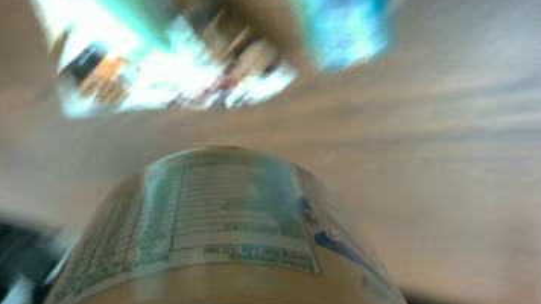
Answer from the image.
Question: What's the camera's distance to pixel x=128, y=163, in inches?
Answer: Depth: 16 inches.

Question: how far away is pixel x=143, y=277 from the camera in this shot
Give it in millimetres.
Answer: 71 millimetres, roughly.

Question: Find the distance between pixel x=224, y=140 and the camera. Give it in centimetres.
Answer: 33 centimetres.

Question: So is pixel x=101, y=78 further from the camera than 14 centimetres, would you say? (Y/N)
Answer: Y

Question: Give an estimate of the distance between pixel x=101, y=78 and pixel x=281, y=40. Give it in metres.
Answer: Roughly 0.12 metres.

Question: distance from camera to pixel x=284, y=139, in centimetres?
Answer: The depth is 30 centimetres.

